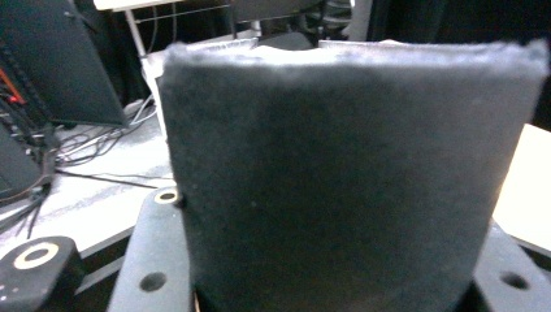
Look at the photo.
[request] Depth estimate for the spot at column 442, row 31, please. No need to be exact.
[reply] About 112 cm.
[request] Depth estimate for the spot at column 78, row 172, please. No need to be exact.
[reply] About 143 cm.
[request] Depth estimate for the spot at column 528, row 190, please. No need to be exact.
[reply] About 35 cm.
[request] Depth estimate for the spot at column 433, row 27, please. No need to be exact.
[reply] About 114 cm.
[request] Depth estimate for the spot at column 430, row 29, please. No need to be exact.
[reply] About 115 cm.
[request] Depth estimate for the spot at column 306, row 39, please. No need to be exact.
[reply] About 156 cm.
